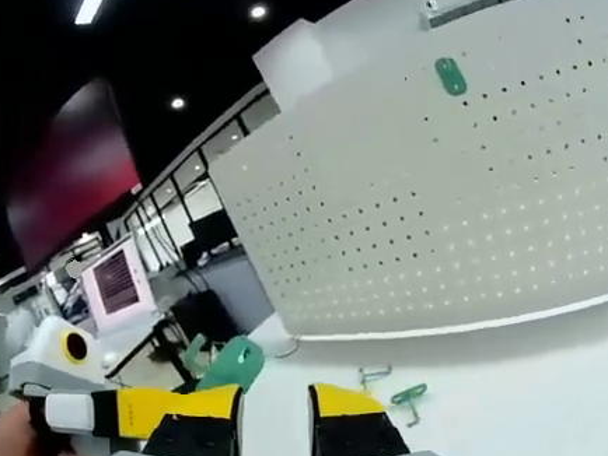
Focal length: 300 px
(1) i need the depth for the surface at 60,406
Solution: About 9.2 cm from the camera.
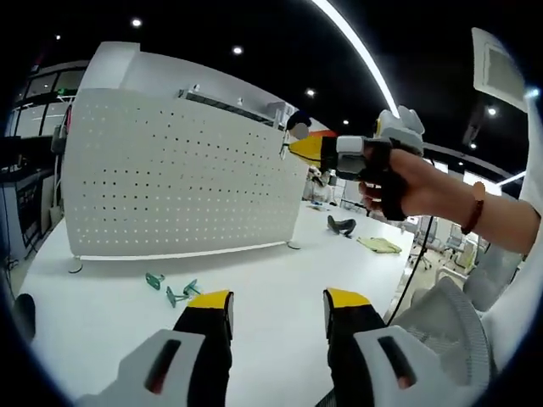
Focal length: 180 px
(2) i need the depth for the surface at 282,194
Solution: About 57.9 cm from the camera.
